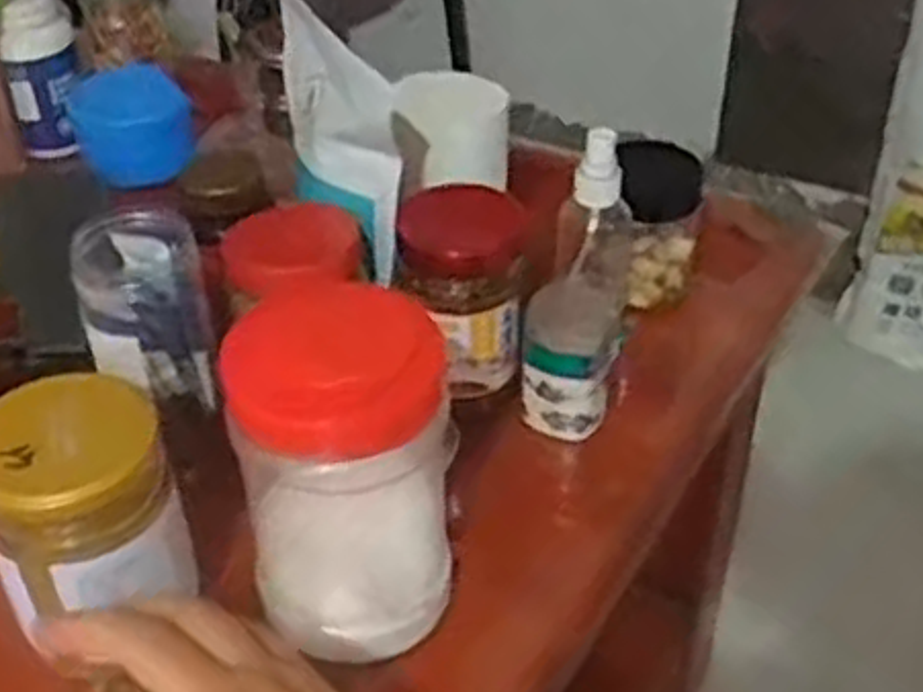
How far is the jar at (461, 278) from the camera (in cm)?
61.4
